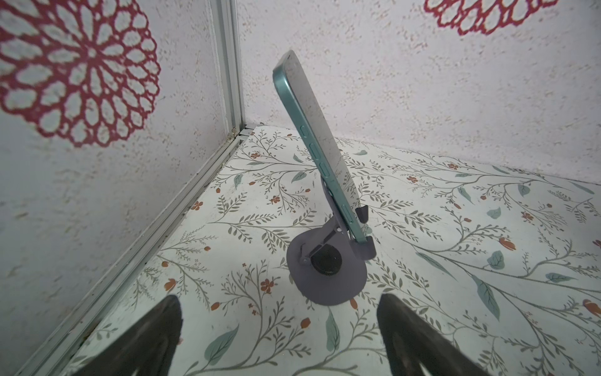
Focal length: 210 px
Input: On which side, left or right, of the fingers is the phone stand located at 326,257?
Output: right
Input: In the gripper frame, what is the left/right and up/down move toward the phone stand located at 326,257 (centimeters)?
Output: right by 5.0 cm, then down by 8.2 cm
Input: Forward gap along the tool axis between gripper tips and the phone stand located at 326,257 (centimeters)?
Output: about 11.1 cm
